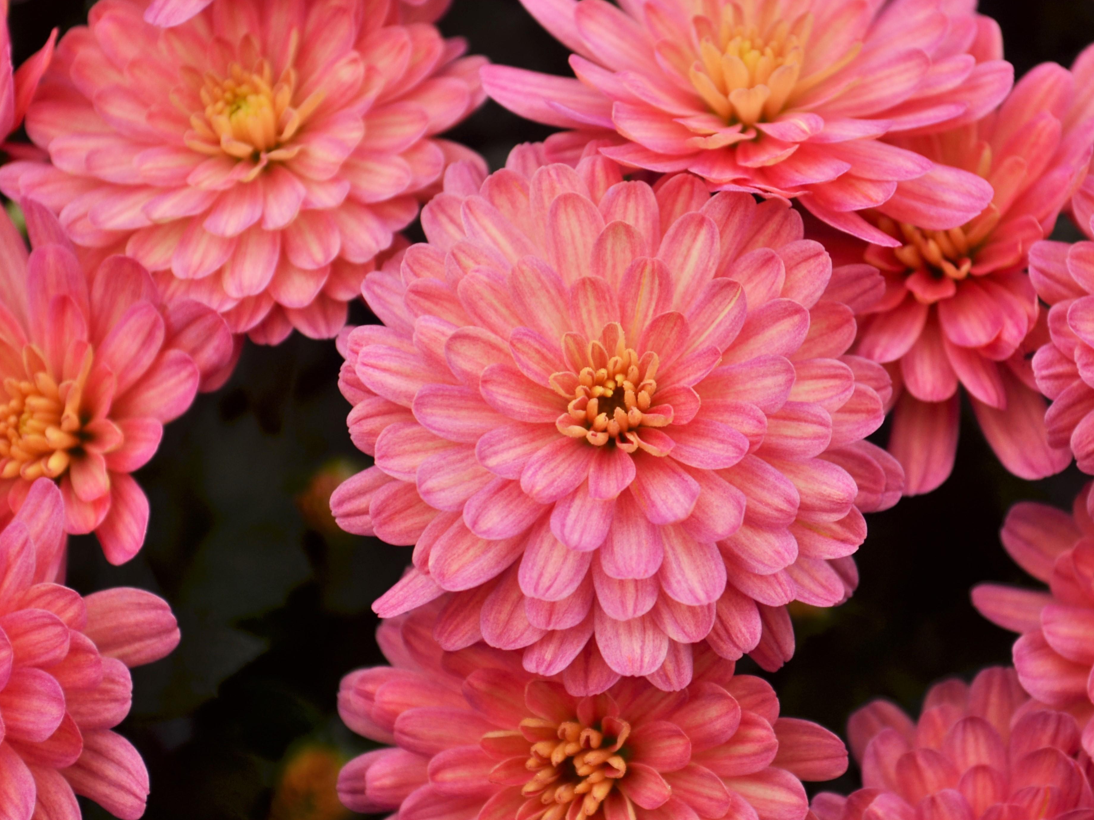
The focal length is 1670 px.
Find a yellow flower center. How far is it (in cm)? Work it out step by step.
Location: (252, 110)
Endpoints: (200, 153), (297, 49)
Apparent size = √((297 − 200)² + (153 − 49)²) = 142 px
Physical size ≈ 1.6 cm
Depth = focal length × physical size / apparent size = 1670 × 1.6 / 142 = 18.8 cm
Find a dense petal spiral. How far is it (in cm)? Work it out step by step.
Location: (614, 419)
Endpoints: (367, 300), (862, 538)
Apparent size = √((862 − 367)² + (538 − 300)²) = 549 px
Physical size ≈ 5.6 cm
Depth = focal length × physical size / apparent size = 1670 × 5.6 / 549 = 17.0 cm
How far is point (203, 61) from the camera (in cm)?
19.4
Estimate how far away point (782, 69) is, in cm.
18.2
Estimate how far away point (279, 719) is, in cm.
19.4
